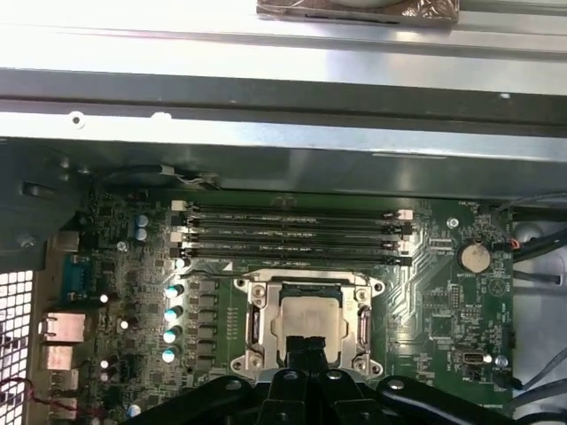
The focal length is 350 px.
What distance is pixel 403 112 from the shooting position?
0.096m

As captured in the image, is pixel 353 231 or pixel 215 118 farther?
pixel 353 231

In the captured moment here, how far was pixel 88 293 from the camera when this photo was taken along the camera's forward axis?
0.235 meters

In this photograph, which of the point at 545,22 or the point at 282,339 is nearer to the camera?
the point at 282,339

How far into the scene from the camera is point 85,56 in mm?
270

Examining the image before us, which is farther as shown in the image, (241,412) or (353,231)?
(353,231)

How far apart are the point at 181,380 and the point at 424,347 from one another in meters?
0.167

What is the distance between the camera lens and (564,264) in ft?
0.862

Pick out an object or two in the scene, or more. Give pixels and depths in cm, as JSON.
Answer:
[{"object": "cpu cover", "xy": [367, 318], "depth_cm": 23.4}, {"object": "green motherboard", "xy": [443, 301], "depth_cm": 24.2}]

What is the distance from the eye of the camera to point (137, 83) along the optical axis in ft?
0.308

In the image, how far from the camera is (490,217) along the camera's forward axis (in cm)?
24.6

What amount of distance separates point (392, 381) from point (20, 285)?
0.196 m

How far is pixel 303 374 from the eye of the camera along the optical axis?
0.373 ft

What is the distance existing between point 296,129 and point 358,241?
158 millimetres

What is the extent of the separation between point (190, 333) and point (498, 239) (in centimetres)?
22.3

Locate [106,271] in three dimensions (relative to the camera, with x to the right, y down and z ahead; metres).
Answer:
(-0.118, 0.037, 0.236)

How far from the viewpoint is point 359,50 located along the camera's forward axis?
28.0 centimetres

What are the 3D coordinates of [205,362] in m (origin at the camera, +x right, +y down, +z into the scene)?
(-0.050, 0.097, 0.232)
